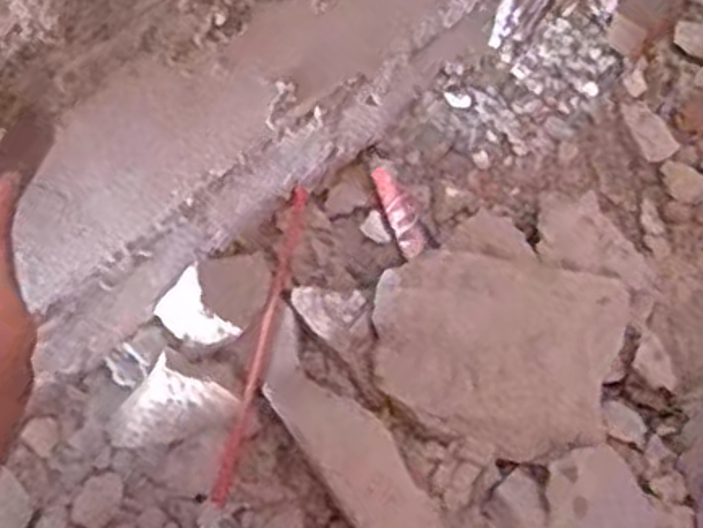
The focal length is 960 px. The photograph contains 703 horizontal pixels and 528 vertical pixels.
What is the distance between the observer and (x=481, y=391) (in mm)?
742

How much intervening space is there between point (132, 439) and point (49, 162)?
27.7 cm

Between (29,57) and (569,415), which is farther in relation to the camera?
(569,415)

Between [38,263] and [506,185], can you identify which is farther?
[506,185]

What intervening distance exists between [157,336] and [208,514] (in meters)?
0.15

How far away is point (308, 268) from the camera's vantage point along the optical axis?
2.671 ft

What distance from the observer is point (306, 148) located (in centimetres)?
76.4

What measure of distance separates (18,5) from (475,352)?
439 millimetres

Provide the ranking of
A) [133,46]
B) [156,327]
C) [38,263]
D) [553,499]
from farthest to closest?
[156,327] > [553,499] > [38,263] > [133,46]

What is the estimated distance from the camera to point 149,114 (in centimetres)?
56.6

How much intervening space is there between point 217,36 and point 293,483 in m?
0.35

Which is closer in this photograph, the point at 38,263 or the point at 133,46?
the point at 133,46

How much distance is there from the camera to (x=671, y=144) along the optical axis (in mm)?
878

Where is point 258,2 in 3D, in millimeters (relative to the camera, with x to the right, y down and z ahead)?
(-55, -154, 556)

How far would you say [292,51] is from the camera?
632 millimetres

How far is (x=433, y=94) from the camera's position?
0.89 m

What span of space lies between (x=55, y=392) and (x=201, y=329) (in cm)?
12.0

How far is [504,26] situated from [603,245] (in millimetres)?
235

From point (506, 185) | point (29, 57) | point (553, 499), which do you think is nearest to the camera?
point (29, 57)

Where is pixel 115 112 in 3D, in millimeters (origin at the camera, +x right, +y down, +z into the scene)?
(-133, -86, 542)

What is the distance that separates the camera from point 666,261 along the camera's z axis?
0.84 meters

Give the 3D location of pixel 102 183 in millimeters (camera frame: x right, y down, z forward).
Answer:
(-150, -49, 586)

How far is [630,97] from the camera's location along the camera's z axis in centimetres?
90.9
